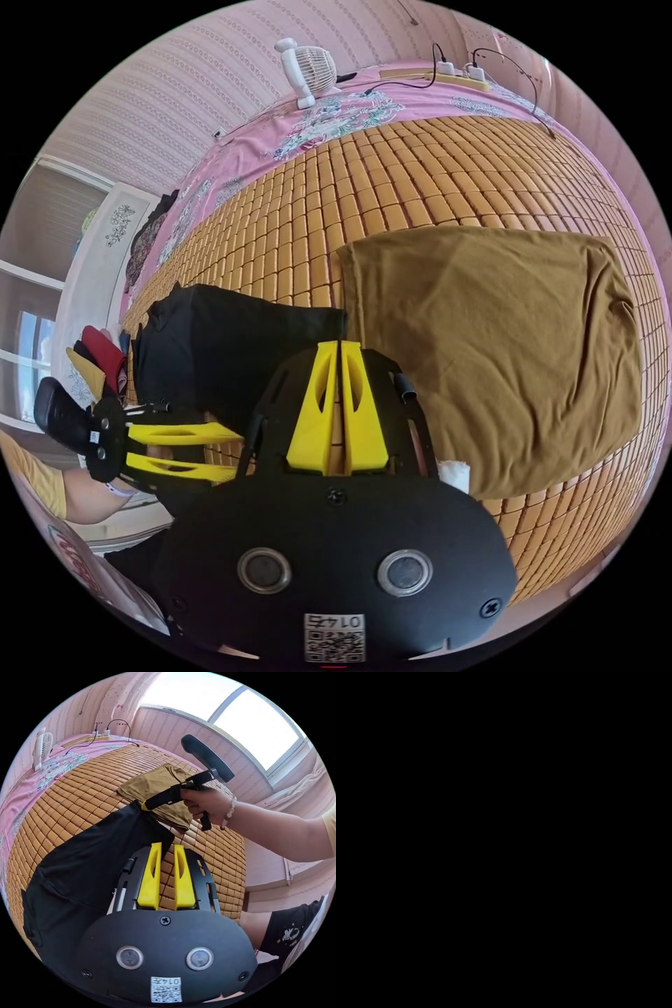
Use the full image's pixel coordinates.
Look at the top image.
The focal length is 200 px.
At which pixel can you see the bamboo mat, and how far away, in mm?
(420,175), 170 mm

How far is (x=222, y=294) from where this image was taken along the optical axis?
264 millimetres

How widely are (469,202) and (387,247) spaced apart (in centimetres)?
10.9

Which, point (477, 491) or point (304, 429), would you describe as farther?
point (477, 491)

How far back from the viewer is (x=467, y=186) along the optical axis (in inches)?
5.75

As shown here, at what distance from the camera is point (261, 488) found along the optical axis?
0.044m

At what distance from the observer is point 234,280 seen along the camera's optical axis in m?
0.270

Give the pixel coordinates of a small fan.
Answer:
(308, 66)

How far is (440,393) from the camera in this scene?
12.8 centimetres

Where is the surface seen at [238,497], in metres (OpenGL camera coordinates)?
(-0.028, -0.044, -0.041)

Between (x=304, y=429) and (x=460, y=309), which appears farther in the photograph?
(x=460, y=309)

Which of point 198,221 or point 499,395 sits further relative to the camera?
point 198,221

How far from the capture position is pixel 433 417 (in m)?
0.128

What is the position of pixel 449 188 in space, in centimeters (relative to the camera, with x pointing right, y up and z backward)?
(12.6, 17.0, -15.4)

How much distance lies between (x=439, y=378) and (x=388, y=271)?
99 mm

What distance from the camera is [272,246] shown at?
0.247m

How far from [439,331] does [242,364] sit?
0.220 metres

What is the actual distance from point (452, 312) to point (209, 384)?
31.5 centimetres

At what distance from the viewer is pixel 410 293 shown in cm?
15.0

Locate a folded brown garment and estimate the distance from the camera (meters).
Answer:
(490, 350), 0.117 meters
